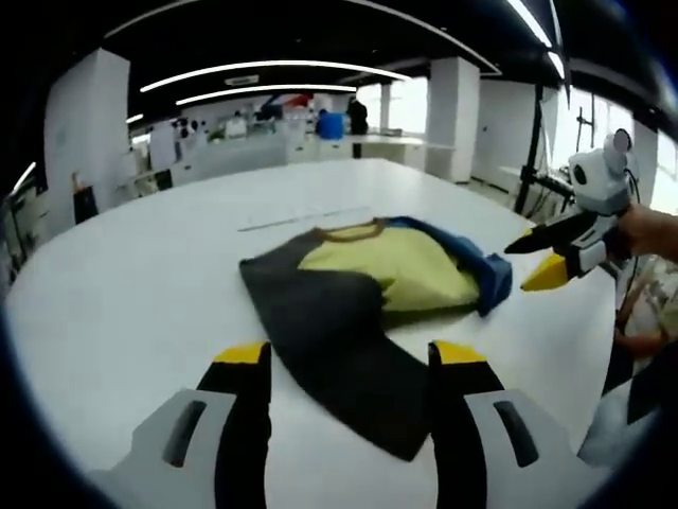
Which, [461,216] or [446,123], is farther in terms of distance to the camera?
[446,123]

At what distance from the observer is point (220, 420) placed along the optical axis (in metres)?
0.047

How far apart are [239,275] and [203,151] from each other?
984 millimetres

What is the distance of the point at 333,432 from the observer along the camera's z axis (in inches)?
5.21

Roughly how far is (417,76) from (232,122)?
4.352 meters

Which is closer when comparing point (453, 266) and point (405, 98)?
point (453, 266)

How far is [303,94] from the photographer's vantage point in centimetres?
465.1

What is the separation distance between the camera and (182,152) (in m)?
1.700

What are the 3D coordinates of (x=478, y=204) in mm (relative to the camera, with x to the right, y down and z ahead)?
(392, -140, 586)

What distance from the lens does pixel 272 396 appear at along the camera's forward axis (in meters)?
0.157

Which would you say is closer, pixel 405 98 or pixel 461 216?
pixel 461 216

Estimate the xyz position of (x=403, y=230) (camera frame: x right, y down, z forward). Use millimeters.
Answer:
(95, -35, 378)

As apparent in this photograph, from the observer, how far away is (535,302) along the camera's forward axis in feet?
0.781

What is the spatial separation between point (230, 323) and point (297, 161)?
223.4cm

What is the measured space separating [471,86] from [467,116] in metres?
0.660

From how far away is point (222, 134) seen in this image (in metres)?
4.223

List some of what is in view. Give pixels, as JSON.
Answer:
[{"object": "broad white round worktop", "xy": [138, 286]}]

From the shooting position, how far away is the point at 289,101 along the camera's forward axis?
4615 millimetres
